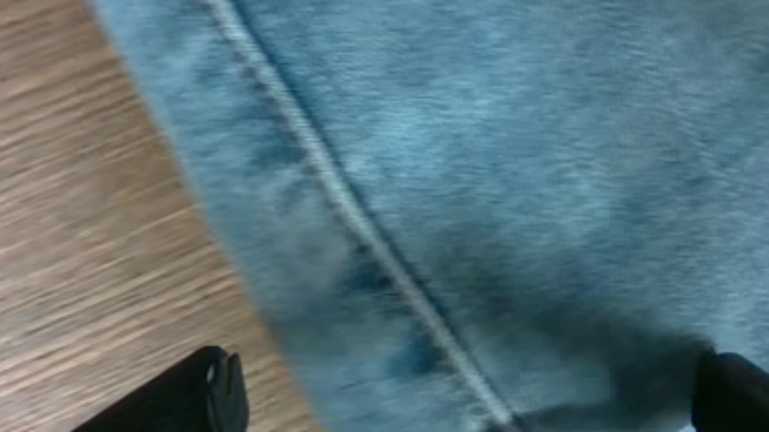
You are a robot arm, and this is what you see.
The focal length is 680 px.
- Within 2.3 cm, is the end effector aimed at the jeans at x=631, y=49?
= no
- what's the forward distance to the jeans from the fingertips along the gripper's axis
Measure in cm.
= 4.6
